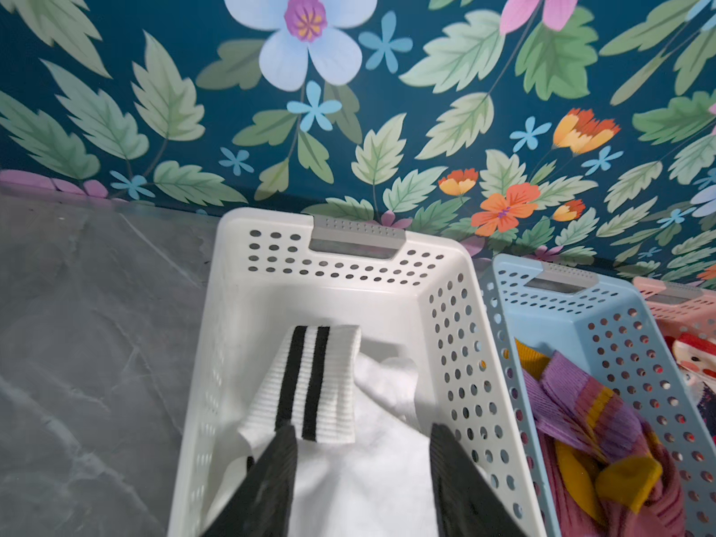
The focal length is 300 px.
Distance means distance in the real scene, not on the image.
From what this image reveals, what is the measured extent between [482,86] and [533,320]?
0.270m

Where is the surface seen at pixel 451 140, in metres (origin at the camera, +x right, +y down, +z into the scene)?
(0.082, -0.105, 0.261)

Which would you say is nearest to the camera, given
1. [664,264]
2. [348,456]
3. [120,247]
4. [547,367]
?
[348,456]

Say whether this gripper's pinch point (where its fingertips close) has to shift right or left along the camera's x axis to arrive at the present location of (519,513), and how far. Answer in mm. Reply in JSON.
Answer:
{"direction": "right", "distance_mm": 30}

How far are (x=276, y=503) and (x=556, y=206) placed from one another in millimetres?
384

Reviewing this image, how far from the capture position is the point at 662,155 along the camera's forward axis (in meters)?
0.285

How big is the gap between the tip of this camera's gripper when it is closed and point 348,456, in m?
0.115

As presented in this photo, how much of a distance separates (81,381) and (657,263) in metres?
0.726

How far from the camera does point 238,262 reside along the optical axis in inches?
9.64

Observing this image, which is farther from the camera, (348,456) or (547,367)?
(547,367)

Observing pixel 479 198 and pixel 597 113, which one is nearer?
pixel 597 113

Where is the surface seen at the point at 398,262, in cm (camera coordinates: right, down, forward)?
(3.7, -0.5, 27.5)

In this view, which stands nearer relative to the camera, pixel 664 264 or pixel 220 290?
pixel 220 290

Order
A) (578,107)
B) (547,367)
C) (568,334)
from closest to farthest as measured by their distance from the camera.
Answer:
(578,107) < (547,367) < (568,334)

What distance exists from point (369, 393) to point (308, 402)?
0.052 meters

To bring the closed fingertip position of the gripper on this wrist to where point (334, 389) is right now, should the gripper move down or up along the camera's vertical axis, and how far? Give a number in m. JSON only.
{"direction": "down", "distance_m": 0.024}

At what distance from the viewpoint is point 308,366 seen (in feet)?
0.681

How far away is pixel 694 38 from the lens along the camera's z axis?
20.1 centimetres

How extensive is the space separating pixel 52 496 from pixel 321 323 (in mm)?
192

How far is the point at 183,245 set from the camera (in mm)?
279

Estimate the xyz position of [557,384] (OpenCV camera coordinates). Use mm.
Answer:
(210, 114, 307)

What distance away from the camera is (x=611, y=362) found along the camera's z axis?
1.125 feet

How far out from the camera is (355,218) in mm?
335

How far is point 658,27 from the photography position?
0.195m

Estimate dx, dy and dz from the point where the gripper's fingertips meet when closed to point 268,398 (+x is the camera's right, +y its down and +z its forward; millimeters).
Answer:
(-64, 31, 109)

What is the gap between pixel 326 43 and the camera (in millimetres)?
197

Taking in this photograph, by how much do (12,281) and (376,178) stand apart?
29.0cm
